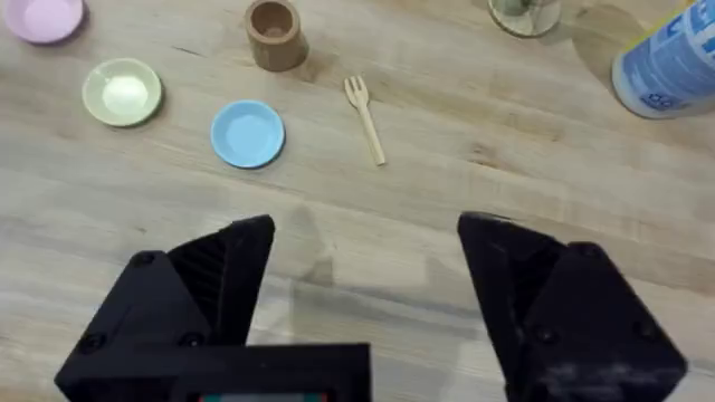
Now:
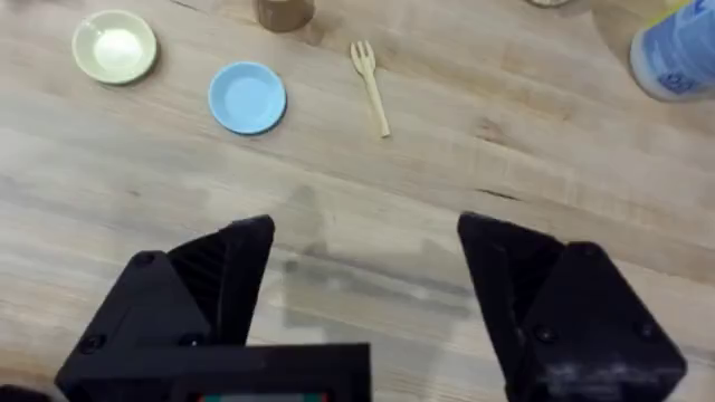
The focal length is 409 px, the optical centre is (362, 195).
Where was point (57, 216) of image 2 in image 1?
[67, 254]
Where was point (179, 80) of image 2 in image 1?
[183, 121]
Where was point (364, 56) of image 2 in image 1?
[358, 90]
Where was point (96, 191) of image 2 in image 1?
[104, 229]
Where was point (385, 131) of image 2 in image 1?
[381, 159]
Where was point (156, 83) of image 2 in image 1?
[162, 124]
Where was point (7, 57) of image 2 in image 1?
[22, 106]
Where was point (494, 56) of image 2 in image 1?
[481, 84]
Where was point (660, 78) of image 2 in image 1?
[643, 98]
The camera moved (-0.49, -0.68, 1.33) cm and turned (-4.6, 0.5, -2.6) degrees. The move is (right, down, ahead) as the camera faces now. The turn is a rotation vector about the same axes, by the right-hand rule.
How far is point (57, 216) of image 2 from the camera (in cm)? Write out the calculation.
Match in image 1: (67, 254)
Lens distortion: small
With the camera's turn undone = (67, 254) rotated by (4.6, -0.5, 2.6) degrees = (62, 208)
Shift in y = 208 − 216 = -8 px, too small to triangulate
Depth ≈ 39.7 cm
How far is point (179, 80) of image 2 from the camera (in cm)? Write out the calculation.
Match in image 1: (183, 121)
Lens distortion: small
With the camera's turn undone = (183, 121) rotated by (4.6, -0.5, 2.6) degrees = (180, 78)
Shift in y = 78 − 80 = -2 px, too small to triangulate
Depth ≈ 43.1 cm
